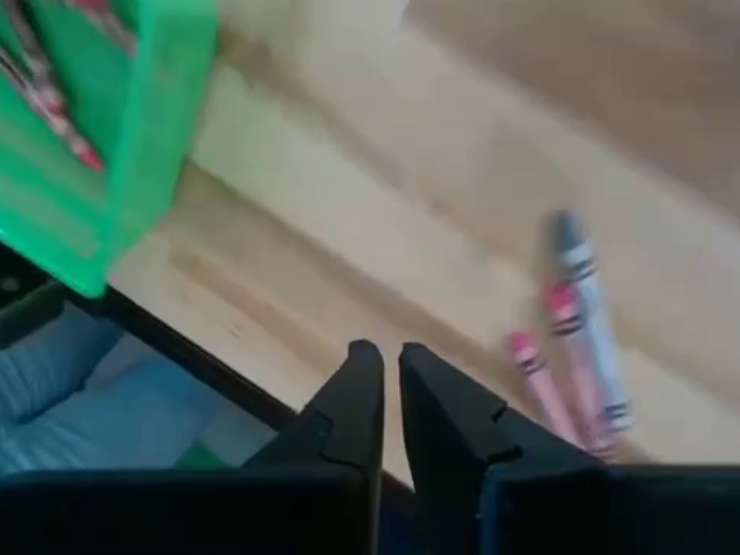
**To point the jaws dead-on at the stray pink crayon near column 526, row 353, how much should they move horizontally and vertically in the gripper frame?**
You'd move 0.059m to the right and 0.041m down.

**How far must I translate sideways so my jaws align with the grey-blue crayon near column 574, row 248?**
Approximately 0.067m to the right.

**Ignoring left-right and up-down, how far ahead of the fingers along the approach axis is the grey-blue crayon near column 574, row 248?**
0.068m from the fingertips.

